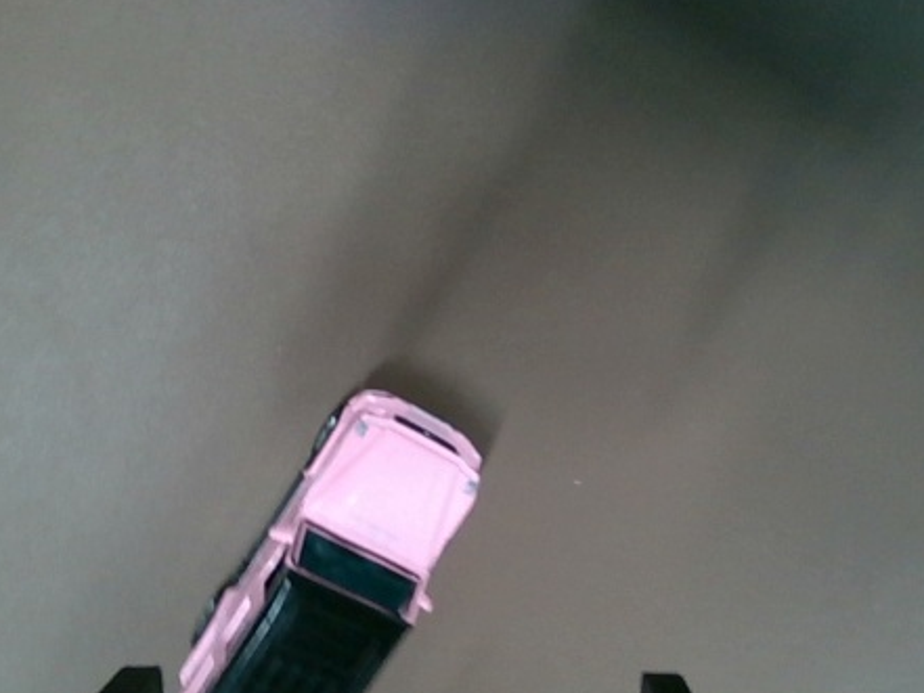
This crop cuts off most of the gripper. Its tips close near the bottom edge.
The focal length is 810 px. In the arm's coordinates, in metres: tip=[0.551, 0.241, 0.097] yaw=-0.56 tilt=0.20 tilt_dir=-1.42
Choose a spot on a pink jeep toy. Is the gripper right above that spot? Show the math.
Pink jeep toy: pixel (296, 635)
Where the gripper would land: (396, 596)
Offset right in the image ≈ -0.024 m
Offset up in the image ≈ -0.008 m
Image right, in the arm's axes = (cos(yaw), sin(yaw)) = (cos(-0.56), sin(-0.56)) = (0.847, -0.531)
Image up, in the arm's axes = (-sin(yaw), cos(yaw)) = (0.531, 0.847)
Move = offset right × image right + offset up × image up = -0.024 × (0.847, -0.531) + (-0.008) × (0.531, 0.847) = (-0.025, 0.006) m
New position = tip + move = (0.551, 0.241) + (-0.025, 0.006) = (0.526, 0.247) m
Distance to move = √((-0.025)² + 0.006²) = 0.026 m
Lined up (within 0.02 m)? 0.026 ≥ 0.02, so no
